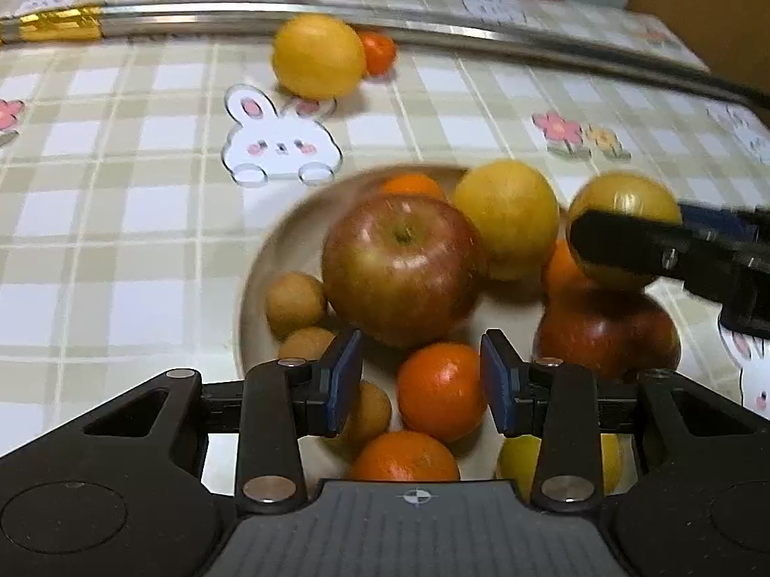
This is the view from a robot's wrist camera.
For it to be horizontally centred in the picture, the yellow fruit near (508, 200) would have to travel to the left.
Vertical direction in the photo, the yellow fruit near (508, 200) to the orange near (441, 399): down.
In this shot, the vertical image direction of the orange near (441, 399) with respect to the red apple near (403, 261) is down.
